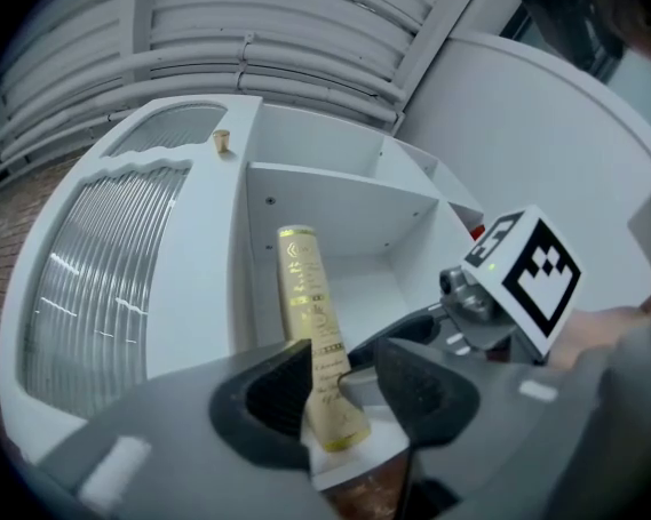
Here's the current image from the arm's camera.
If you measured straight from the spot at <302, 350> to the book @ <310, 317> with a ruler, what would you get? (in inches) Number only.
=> 2.8
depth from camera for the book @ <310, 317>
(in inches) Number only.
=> 6.1
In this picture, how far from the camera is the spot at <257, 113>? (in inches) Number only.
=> 11.3
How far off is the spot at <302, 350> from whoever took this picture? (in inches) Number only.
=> 3.2
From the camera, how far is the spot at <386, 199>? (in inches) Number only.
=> 12.0
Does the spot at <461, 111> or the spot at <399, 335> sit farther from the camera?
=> spot at <461, 111>
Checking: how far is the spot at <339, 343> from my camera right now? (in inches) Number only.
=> 6.0
